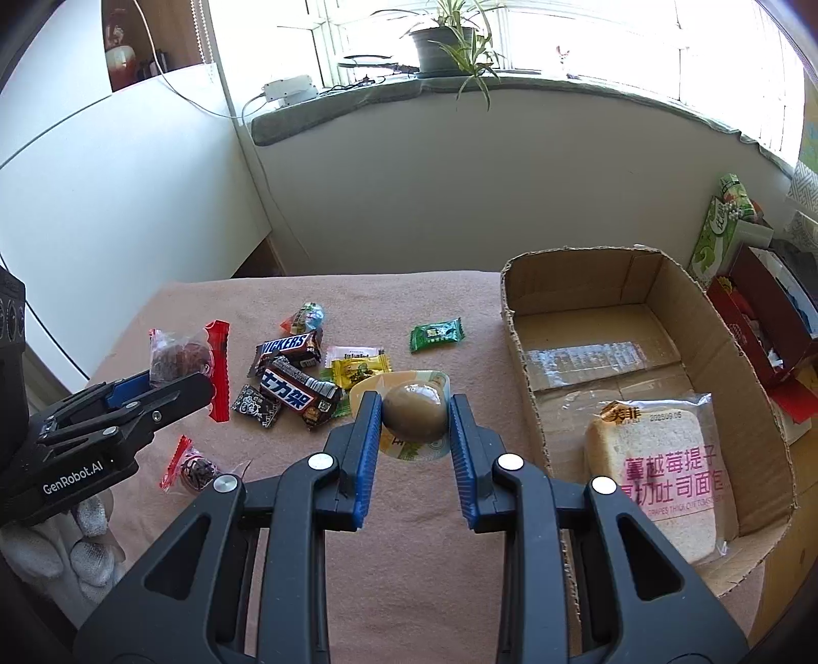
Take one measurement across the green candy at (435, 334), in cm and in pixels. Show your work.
Physical span ≈ 4.6 cm
Opposite edges: (409, 340), (463, 328)
Span in the image = √((463 - 409)² + (340 - 328)²) = 55 px
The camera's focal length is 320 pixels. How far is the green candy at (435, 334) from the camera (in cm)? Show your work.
Distance = focal length × physical span / span in the image = 320 × 4.6 / 55 = 26.8 cm
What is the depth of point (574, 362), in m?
0.219
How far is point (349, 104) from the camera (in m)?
0.528
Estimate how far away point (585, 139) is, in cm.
48.9
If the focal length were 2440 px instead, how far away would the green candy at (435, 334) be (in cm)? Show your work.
Distance = focal length × physical span / span in the image = 2440 × 4.6 / 55 = 204.1 cm
